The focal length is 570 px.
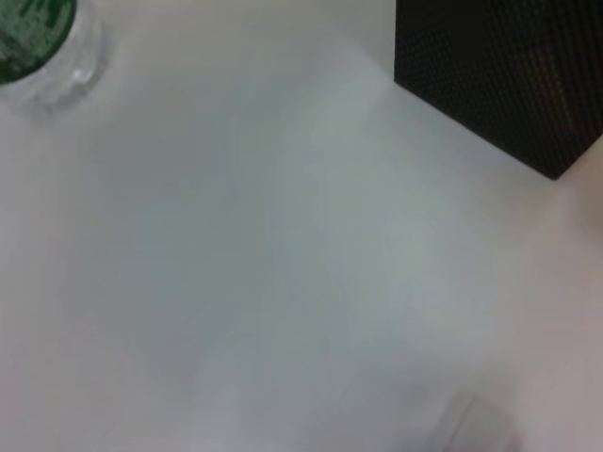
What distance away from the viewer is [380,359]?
0.199 m

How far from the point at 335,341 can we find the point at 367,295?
0.065 ft

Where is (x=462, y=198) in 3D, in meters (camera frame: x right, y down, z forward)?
(0.056, -0.011, 0.207)

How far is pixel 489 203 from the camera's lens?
20.5 centimetres

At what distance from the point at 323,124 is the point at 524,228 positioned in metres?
0.083

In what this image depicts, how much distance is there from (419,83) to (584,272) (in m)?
0.087

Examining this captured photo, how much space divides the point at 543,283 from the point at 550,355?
2.4 cm

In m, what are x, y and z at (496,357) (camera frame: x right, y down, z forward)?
(0.063, 0.044, 0.193)

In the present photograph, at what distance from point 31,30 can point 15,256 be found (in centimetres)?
8.7

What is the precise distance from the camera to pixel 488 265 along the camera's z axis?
201mm

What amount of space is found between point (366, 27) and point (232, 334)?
0.131m

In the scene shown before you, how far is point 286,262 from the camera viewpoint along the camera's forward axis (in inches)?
8.31

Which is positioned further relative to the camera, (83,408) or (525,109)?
(83,408)

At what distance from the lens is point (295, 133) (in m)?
0.222

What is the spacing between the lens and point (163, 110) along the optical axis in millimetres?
233

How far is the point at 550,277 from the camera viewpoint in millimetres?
197

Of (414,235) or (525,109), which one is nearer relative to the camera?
(525,109)

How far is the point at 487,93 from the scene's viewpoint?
0.183 meters

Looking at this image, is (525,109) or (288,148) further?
(288,148)

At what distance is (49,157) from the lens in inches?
9.26

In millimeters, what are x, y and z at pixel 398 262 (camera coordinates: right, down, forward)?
(32, 13, 205)
